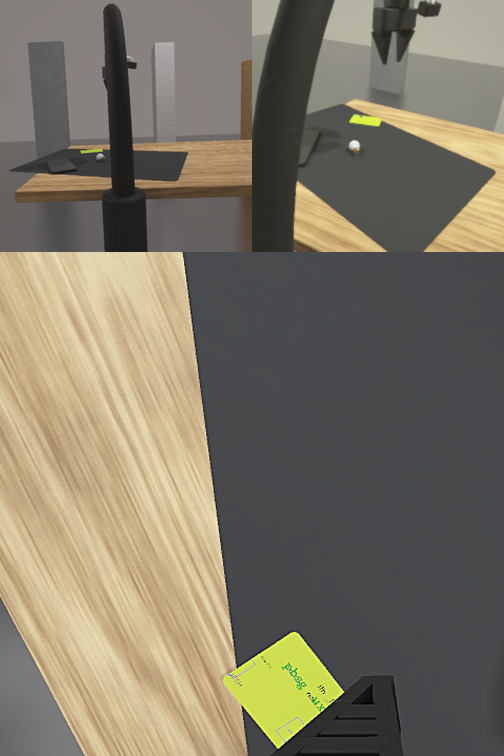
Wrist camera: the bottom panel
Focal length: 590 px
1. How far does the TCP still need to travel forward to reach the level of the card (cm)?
20.6 centimetres from the fingertips.
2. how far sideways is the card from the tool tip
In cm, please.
Just about 6.5 centimetres to the left.
